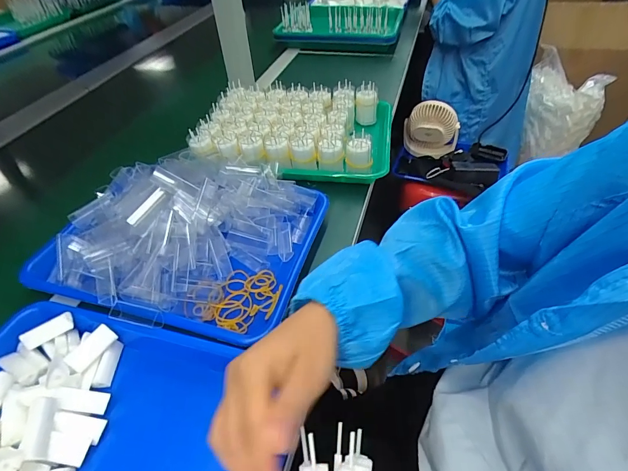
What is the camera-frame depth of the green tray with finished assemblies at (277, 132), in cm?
64.3
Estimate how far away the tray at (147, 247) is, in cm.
46.8
